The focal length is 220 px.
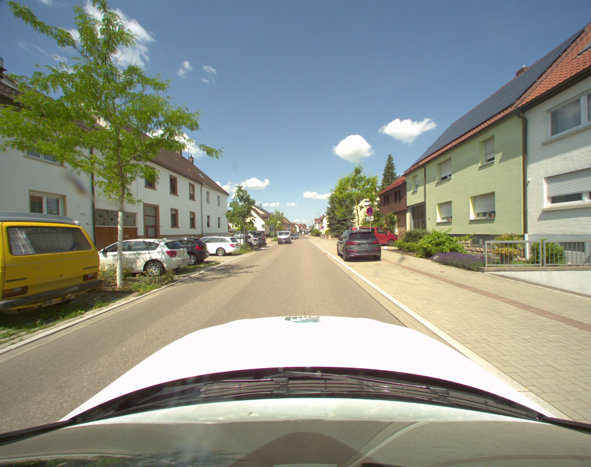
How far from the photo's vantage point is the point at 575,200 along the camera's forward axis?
826 cm

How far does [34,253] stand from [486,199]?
57.6 feet

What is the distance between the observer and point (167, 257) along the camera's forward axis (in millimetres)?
8466

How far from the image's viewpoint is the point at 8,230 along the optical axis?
381cm

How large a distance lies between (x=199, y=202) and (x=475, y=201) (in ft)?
84.0

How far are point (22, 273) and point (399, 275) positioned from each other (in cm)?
895

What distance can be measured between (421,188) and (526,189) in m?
8.93

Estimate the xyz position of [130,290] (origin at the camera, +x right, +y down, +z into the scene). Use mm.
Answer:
(-4804, 1629, 6295)

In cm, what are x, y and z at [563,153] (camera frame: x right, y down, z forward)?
(1018, -301, 853)

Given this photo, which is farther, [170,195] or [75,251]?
[170,195]

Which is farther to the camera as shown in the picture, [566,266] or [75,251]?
[566,266]

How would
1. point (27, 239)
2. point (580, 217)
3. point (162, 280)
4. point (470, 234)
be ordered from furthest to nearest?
point (470, 234)
point (580, 217)
point (162, 280)
point (27, 239)

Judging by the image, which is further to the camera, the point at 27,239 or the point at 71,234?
the point at 71,234

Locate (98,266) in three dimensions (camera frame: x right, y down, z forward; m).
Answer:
(-4.77, 0.81, 5.23)

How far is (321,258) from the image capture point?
13.4m

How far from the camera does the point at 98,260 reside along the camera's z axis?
17.2ft

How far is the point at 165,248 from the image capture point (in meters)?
8.60

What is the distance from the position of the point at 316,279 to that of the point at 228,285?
2756 millimetres

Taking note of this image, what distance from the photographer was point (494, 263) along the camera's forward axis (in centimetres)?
881

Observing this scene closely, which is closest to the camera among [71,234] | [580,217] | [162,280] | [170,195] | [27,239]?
[27,239]

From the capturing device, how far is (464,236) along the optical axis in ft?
38.1

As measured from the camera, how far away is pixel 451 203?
1528 cm

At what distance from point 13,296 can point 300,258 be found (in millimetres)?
10787
